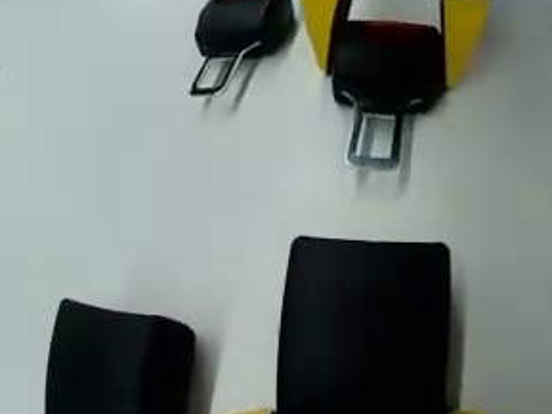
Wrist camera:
The offset in depth of pixel column 230, row 71 relative to pixel column 470, row 35 is 5 centimeters.
